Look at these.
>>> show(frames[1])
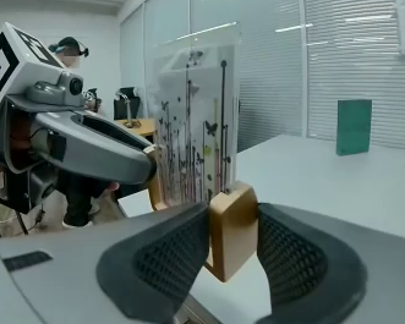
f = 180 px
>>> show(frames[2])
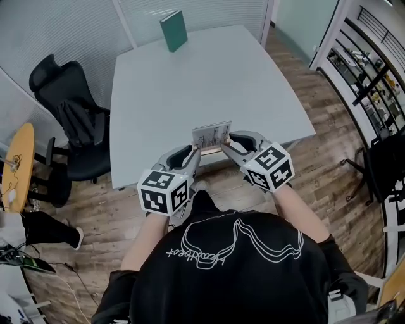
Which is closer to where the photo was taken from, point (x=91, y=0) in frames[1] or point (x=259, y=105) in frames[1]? Point (x=259, y=105) in frames[1].
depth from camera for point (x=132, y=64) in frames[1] 269.7 centimeters.
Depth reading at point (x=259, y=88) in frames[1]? 117.2 centimeters.
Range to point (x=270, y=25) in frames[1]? 93.8 centimeters.
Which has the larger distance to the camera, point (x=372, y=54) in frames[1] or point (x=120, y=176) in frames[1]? Point (x=372, y=54) in frames[1].
